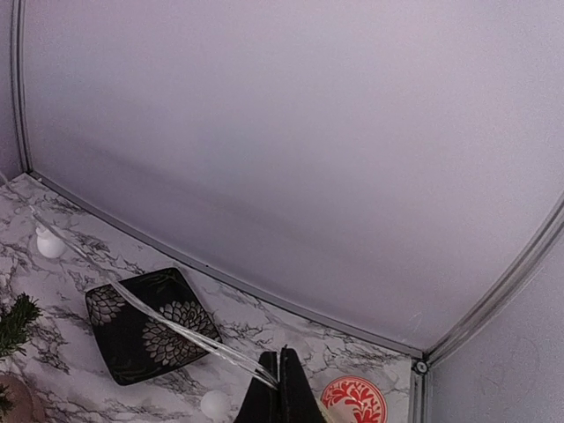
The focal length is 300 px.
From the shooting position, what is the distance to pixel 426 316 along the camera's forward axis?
530mm

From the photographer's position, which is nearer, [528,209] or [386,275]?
[528,209]

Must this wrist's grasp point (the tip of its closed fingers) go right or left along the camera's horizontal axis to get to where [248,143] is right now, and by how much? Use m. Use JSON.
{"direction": "left", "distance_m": 0.043}

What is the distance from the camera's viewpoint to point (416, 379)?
515mm

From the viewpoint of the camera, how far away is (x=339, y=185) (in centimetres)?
45.8

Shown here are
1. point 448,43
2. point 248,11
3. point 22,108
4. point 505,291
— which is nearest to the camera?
point 448,43

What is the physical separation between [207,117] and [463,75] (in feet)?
1.273

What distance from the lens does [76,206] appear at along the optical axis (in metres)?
0.641

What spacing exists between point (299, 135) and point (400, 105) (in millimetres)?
153

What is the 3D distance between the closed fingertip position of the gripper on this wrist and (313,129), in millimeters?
378

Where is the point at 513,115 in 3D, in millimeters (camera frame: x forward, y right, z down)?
(317, 332, -130)

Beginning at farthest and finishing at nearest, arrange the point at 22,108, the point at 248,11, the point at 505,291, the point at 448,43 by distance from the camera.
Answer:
1. the point at 22,108
2. the point at 505,291
3. the point at 248,11
4. the point at 448,43

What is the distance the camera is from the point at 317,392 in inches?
17.59

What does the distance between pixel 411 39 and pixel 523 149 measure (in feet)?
0.744

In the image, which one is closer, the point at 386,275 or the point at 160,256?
the point at 386,275

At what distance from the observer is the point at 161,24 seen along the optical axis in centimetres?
40.8

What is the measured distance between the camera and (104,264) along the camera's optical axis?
0.541 metres

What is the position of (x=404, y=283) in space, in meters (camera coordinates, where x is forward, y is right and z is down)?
(0.509, 0.236, 0.135)

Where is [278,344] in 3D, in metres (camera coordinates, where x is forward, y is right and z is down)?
(0.512, 0.008, 0.244)

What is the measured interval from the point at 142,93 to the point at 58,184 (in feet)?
1.460

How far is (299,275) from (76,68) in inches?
24.92

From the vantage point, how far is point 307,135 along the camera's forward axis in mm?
434

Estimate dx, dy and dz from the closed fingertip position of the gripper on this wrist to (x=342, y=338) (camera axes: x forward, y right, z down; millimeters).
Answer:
(459, 133, 204)

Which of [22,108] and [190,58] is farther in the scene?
[22,108]

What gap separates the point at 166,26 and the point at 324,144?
0.318 m

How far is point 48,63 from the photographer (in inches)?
20.19

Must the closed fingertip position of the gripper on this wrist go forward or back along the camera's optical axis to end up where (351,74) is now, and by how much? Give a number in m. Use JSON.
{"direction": "forward", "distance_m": 0.278}
